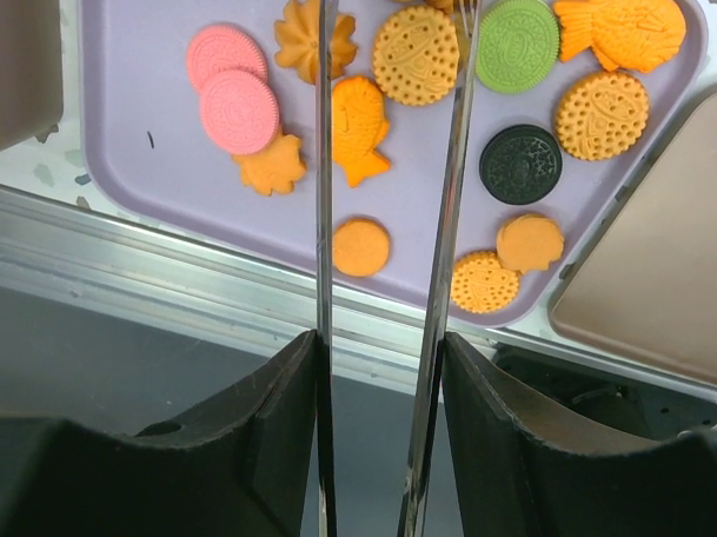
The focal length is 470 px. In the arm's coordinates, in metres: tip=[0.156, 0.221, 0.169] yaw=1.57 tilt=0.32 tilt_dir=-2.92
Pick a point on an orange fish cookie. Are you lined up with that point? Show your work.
Orange fish cookie: pixel (632, 33)
Spot straight below the gripper: (402, 178)
Gap right in the image: about 0.110 m
Gap up in the image: about 0.081 m
Image right, in the arm's axes = (cos(yaw), sin(yaw)) = (cos(1.57), sin(1.57)) = (0.001, 1.000)
Image up, in the arm's axes = (-sin(yaw), cos(yaw)) = (-1.000, 0.001)
Move = gap right * image right + gap up * image up = 0.110 * (0.001, 1.000) + 0.081 * (-1.000, 0.001) = (-0.081, 0.110) m
Goal = tip + move = (0.156, 0.221) + (-0.081, 0.110) = (0.075, 0.331) m
Length of the move = sqrt((-0.081)^2 + 0.110^2) = 0.137 m
Lined up (within 0.02 m)? 0.137 >= 0.02, so no
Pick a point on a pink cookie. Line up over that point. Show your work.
Pink cookie: pixel (238, 103)
Spot straight below the gripper: (402, 178)
Gap right in the image: about -0.089 m
Gap up in the image: about 0.047 m
Image right, in the arm's axes = (cos(yaw), sin(yaw)) = (cos(1.57), sin(1.57)) = (0.001, 1.000)
Image up, in the arm's axes = (-sin(yaw), cos(yaw)) = (-1.000, 0.001)
Move = gap right * image right + gap up * image up = -0.089 * (0.001, 1.000) + 0.047 * (-1.000, 0.001) = (-0.047, -0.089) m
Goal = tip + move = (0.156, 0.221) + (-0.047, -0.089) = (0.109, 0.132) m
Length of the move = sqrt((-0.047)^2 + (-0.089)^2) = 0.101 m
Lined up before moving (within 0.02 m)? 0.101 >= 0.02, so no
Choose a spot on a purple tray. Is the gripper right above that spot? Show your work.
Purple tray: pixel (180, 180)
Spot straight below the gripper: (402, 178)
Gap right in the image: about -0.143 m
Gap up in the image: about -0.004 m
Image right, in the arm's axes = (cos(yaw), sin(yaw)) = (cos(1.57), sin(1.57)) = (0.001, 1.000)
Image up, in the arm's axes = (-sin(yaw), cos(yaw)) = (-1.000, 0.001)
Move = gap right * image right + gap up * image up = -0.143 * (0.001, 1.000) + (-0.004) * (-1.000, 0.001) = (0.004, -0.143) m
Goal = tip + move = (0.156, 0.221) + (0.004, -0.143) = (0.160, 0.078) m
Length of the move = sqrt(0.004^2 + (-0.143)^2) = 0.143 m
Lined up (within 0.02 m)? 0.143 >= 0.02, so no
